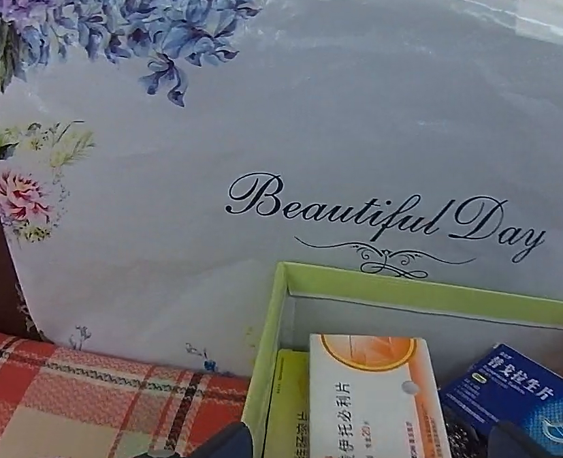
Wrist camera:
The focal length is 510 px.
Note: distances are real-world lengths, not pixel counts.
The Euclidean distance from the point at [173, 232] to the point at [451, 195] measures 15.3 centimetres.
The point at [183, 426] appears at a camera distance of 28.8 centimetres.
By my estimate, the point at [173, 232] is 28.3 centimetres from the camera.
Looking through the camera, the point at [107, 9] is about 22.7 centimetres away.
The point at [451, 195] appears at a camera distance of 24.9 centimetres.
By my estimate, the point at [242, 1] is 21.9 centimetres from the camera.
